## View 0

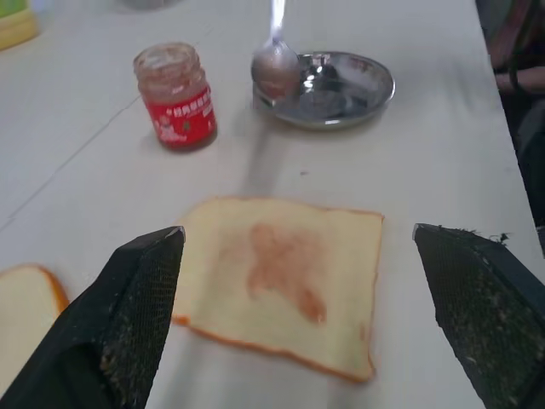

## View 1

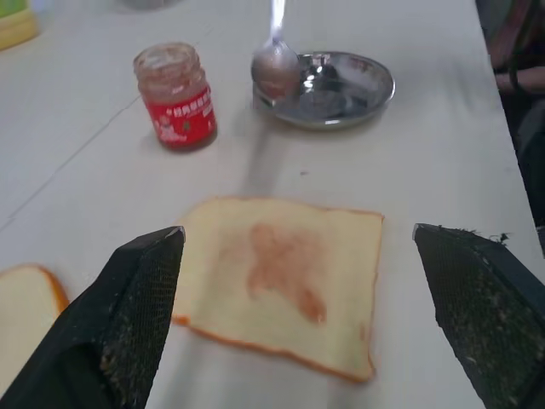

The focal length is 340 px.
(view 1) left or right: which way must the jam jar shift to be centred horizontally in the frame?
right
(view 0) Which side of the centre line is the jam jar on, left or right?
left
